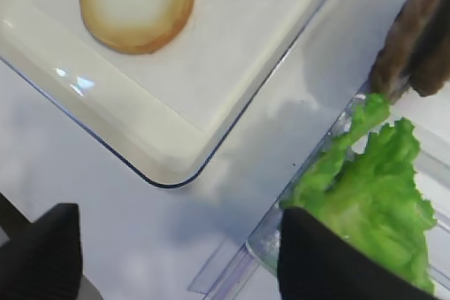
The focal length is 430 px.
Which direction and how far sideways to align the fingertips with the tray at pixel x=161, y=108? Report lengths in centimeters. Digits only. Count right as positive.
-1.7
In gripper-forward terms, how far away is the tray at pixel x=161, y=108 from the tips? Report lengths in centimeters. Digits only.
20.8
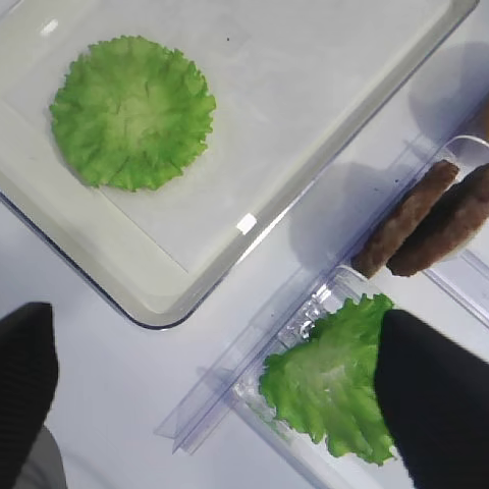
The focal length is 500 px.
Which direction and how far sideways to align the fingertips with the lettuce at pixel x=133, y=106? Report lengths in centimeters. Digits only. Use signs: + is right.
-6.3
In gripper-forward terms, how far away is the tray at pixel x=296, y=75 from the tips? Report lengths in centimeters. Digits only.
29.5
